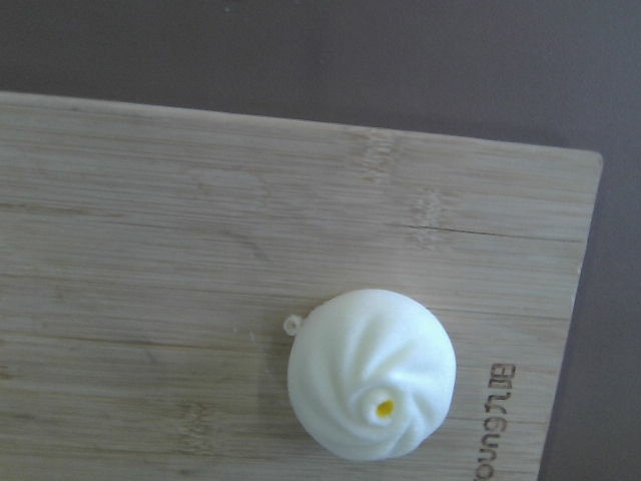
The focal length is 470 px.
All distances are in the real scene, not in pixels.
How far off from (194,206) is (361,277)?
0.214 ft

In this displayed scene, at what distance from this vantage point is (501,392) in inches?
7.26

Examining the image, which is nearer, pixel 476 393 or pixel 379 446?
pixel 379 446

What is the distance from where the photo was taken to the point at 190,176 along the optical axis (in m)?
0.164

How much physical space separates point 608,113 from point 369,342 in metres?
0.133

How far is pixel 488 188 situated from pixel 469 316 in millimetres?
49

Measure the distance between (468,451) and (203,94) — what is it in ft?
0.572

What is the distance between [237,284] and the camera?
171mm

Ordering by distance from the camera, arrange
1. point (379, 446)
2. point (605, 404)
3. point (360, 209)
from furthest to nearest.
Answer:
point (605, 404) > point (360, 209) > point (379, 446)

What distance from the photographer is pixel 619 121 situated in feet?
0.602

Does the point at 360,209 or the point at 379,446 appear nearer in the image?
the point at 379,446

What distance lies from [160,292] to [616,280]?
0.185 m

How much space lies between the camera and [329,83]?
0.577ft

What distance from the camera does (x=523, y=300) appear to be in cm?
17.8

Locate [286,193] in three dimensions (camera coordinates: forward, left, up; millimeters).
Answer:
(167, 12, 18)

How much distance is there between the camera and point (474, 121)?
0.181 meters

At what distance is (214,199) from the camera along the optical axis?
6.51 inches

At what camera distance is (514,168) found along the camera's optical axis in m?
0.170

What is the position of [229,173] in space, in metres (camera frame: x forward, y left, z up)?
(0.164, 0.032, 0.024)

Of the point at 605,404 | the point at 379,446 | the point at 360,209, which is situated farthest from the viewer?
the point at 605,404

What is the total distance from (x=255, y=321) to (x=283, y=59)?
98 millimetres

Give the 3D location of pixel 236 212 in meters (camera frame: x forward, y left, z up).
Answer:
(0.167, 0.030, 0.011)
